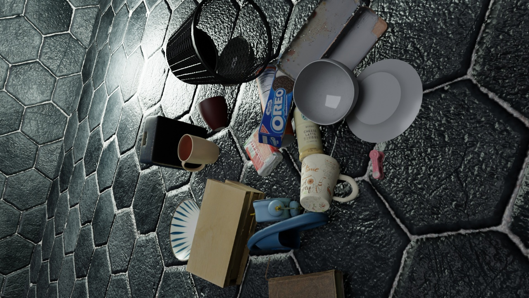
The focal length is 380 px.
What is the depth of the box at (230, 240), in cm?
97.6
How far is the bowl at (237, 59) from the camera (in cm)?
110.3
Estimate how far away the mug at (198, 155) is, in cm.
114.1
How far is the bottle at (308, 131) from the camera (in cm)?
86.3
